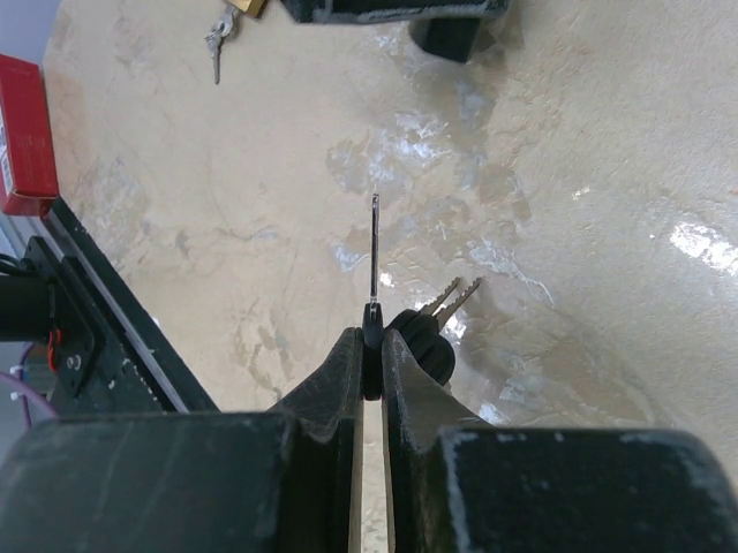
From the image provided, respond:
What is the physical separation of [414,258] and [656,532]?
7.86 inches

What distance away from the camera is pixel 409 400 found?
0.282 feet

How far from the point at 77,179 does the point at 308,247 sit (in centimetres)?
34.3

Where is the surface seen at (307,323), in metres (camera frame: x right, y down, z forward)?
(-0.041, 0.023, 0.265)

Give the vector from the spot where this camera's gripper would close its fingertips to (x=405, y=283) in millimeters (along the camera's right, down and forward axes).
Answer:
(15, -18, 79)

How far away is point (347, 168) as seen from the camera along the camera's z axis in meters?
0.26

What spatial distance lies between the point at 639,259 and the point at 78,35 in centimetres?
58.9

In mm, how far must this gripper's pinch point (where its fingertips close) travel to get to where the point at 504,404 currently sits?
81

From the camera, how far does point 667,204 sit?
6.54 inches

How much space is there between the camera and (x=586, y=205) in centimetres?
18.2

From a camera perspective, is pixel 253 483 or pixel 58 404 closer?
pixel 253 483

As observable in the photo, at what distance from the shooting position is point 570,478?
0.101 feet

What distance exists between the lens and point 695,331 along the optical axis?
15.8 centimetres

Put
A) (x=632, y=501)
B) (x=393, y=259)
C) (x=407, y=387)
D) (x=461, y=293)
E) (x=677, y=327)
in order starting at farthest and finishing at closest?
1. (x=393, y=259)
2. (x=461, y=293)
3. (x=677, y=327)
4. (x=407, y=387)
5. (x=632, y=501)

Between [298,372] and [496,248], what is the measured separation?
0.14 m

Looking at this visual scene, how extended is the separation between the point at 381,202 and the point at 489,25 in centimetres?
9.8

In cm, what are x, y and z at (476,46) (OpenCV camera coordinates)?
(4.7, -11.3, 21.5)

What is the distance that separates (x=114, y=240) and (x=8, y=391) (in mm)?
264

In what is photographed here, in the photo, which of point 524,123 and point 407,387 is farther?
point 524,123

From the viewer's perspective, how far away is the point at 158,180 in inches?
14.58

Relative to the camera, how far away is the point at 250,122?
12.08 inches

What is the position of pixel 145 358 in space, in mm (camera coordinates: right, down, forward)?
(-191, 62, 371)

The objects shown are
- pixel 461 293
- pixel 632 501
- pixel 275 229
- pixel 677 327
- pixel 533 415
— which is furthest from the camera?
pixel 275 229

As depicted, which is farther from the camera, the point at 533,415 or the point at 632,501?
the point at 533,415

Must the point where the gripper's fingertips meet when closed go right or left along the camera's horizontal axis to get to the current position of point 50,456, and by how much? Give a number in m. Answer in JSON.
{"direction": "left", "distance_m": 0.022}

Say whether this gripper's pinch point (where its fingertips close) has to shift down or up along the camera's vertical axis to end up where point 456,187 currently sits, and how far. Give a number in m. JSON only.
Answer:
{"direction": "up", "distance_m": 0.064}

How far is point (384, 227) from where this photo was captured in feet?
0.78
